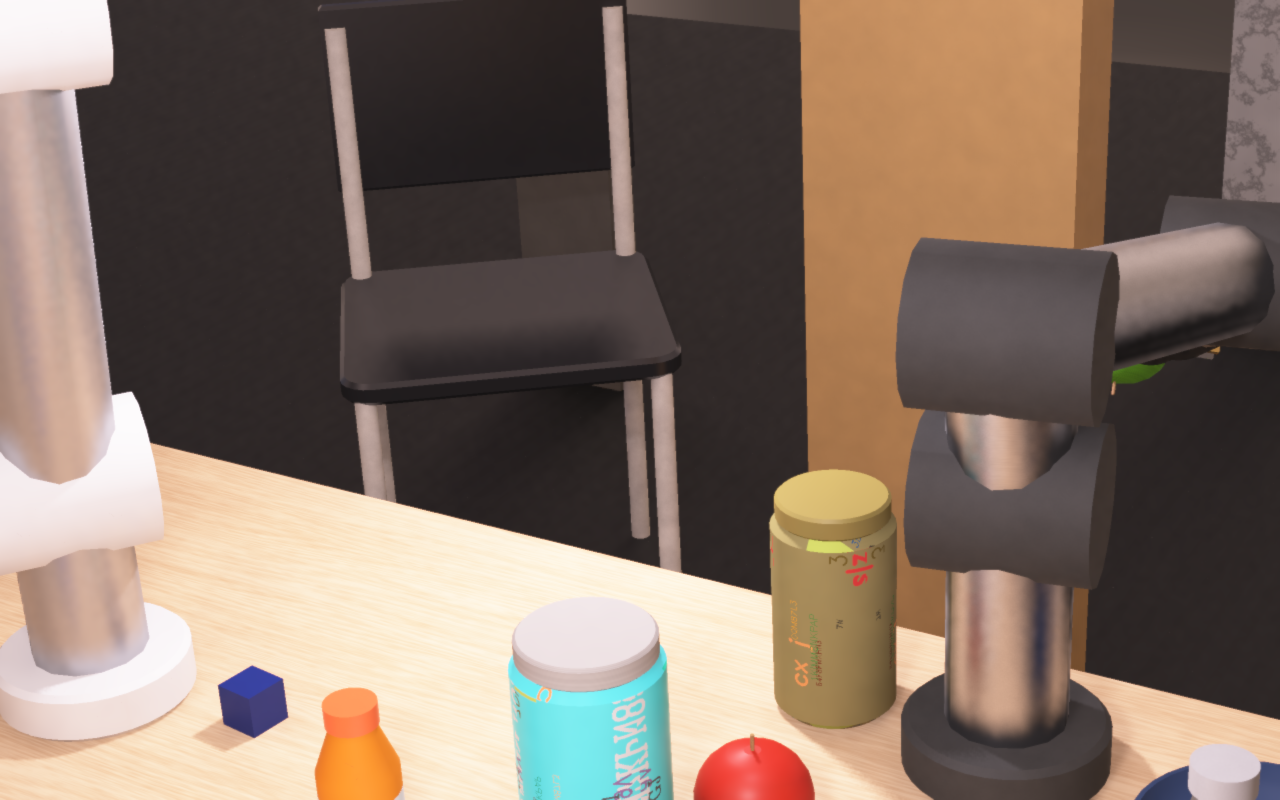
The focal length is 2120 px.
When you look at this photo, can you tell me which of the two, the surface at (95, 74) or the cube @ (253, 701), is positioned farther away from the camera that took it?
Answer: The cube @ (253, 701)
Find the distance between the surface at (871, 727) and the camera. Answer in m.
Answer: 1.33 m
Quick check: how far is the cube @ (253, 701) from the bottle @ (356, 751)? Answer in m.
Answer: 0.24 m
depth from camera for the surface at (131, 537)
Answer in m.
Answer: 1.35 m
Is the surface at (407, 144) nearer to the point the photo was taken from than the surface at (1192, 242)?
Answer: No
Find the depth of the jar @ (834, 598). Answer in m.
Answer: 1.29 m
